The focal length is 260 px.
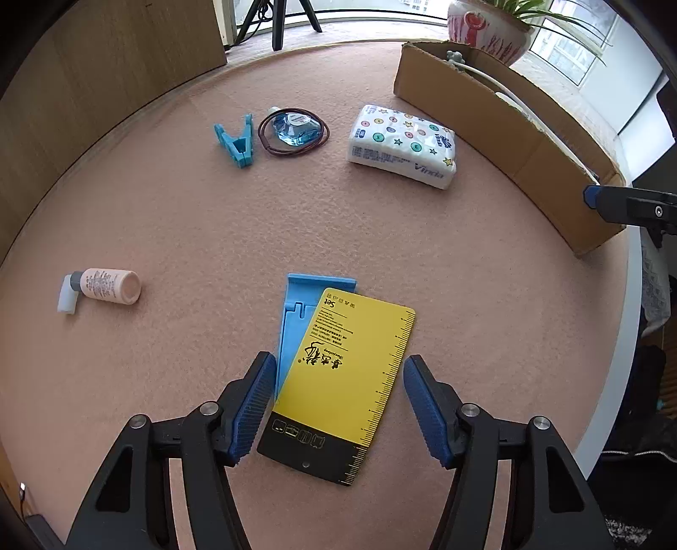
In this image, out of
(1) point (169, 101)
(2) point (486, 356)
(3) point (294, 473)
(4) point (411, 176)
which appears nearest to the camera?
(3) point (294, 473)

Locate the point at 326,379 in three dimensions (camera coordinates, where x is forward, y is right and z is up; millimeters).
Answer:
(115, -6, -42)

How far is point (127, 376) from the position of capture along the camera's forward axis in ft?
0.36

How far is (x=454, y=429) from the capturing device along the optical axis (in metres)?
0.07

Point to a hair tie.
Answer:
[326, 133]

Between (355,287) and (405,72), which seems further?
(405,72)

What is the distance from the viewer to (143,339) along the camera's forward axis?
12.0cm

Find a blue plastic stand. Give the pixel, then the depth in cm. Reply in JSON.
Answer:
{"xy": [303, 313], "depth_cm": 12.9}

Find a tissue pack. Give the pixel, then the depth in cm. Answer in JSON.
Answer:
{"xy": [402, 146], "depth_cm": 14.6}

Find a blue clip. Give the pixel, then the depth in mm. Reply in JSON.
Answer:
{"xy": [237, 144], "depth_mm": 159}

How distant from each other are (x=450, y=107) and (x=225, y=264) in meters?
0.23

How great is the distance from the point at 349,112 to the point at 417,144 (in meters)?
0.09

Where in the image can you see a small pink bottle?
(102,288)

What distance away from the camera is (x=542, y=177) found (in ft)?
0.50

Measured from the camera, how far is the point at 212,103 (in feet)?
0.64

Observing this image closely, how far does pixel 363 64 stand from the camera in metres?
0.24

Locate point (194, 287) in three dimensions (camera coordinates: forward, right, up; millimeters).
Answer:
(133, -84, 0)

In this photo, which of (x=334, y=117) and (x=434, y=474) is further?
(x=334, y=117)

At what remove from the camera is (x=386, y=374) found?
118 millimetres

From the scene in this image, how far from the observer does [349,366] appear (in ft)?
0.39

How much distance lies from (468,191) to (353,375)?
0.516ft

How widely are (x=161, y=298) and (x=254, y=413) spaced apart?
3.76 inches
